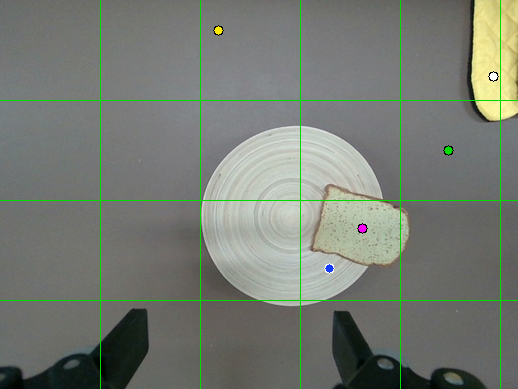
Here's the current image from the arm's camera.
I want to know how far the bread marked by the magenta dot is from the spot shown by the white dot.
324 millimeters
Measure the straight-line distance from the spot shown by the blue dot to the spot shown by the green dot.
288 millimeters
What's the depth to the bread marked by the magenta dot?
504 millimeters
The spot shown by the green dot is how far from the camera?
531 millimeters
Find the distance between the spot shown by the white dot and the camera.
501 millimeters
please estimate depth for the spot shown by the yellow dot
501 millimeters
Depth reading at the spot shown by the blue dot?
543 millimeters
